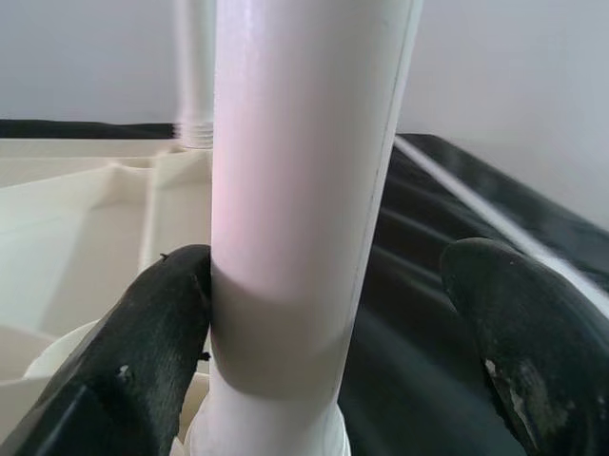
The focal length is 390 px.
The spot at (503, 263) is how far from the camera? That's 7.6 centimetres.
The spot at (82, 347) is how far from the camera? That's 6.0 centimetres.
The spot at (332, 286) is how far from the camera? That's 8.0 centimetres.
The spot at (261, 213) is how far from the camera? That's 7.2 centimetres.
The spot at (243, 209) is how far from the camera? That's 7.4 centimetres.
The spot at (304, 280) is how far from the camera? That's 7.7 centimetres.
